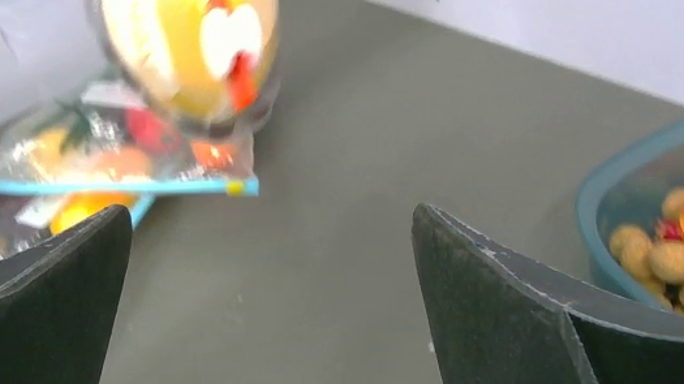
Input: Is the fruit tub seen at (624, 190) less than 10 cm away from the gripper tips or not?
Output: No
